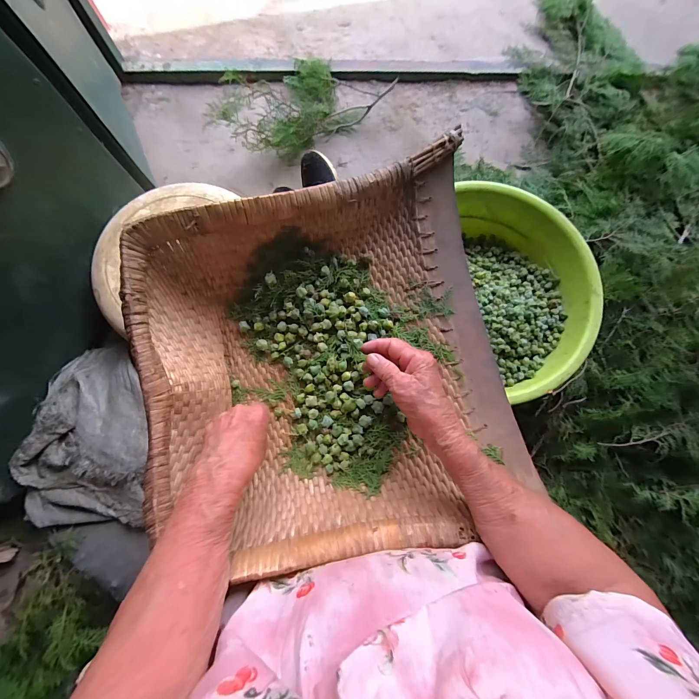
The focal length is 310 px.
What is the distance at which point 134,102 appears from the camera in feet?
2.829

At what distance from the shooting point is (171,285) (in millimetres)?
394

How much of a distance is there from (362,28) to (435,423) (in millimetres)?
1174

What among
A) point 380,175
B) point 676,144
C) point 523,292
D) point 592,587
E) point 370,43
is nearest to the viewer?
point 592,587

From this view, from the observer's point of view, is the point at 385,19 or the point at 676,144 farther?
the point at 385,19

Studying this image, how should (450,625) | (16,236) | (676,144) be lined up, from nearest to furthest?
(450,625) → (16,236) → (676,144)

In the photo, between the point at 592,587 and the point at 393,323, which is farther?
the point at 393,323

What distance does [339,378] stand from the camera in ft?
1.405

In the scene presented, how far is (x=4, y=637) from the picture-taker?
0.634 metres

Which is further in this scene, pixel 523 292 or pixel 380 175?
pixel 523 292

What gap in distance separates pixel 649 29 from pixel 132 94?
1513mm

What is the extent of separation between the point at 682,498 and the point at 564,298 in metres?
0.438

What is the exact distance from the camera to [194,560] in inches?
9.67

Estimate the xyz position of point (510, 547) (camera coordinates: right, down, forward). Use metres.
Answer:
(0.149, 0.184, 0.289)

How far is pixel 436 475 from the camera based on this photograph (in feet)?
1.290

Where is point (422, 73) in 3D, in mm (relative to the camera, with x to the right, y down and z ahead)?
(207, -787, 889)

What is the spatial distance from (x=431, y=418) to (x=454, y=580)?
135mm

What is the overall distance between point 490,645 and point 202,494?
24.1 centimetres

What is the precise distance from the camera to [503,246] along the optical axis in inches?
29.16

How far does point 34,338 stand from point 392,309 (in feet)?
2.239

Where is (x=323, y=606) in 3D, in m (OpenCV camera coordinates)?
(-0.021, 0.202, 0.245)

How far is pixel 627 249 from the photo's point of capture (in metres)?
0.683

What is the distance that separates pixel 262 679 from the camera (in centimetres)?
19.6
